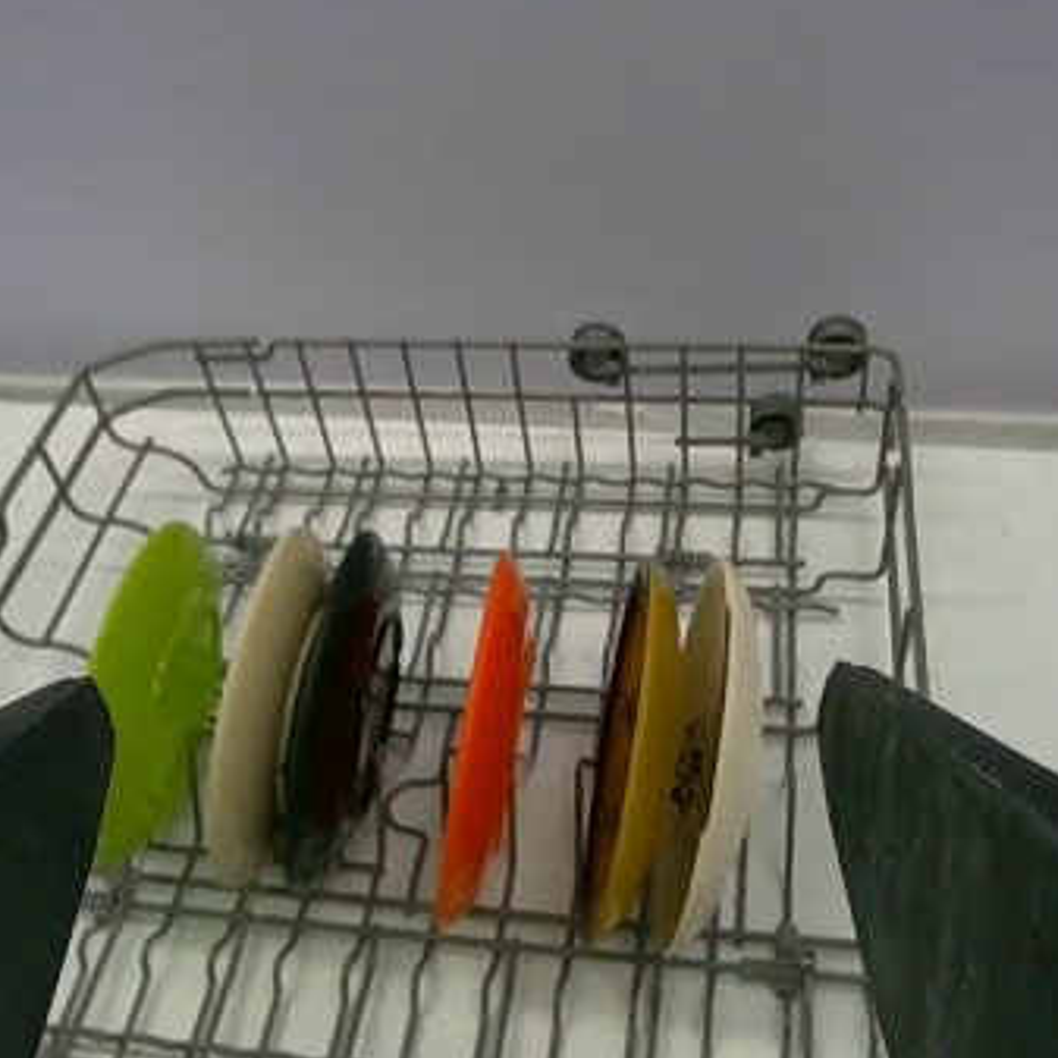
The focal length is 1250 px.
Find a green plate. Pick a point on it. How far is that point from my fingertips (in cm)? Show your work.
Where the fingertips would meet: pixel (461, 706), depth ~ 14.9 cm
Green plate: pixel (155, 679), depth ~ 49.4 cm
Ahead = object depth - fingertip depth = 49.4 - 14.9 = 34.5 cm
Right of the fingertips ~ -13.4 cm
Down from the fingertips ~ 3.4 cm
Distance = sqrt(ahead**2 + right**2 + down**2) = sqrt(34.5**2 + (-13.4)**2 + 3.4**2) = 37.2 cm
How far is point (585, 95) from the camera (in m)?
0.600
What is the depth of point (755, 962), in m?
0.476
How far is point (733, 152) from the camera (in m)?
0.605
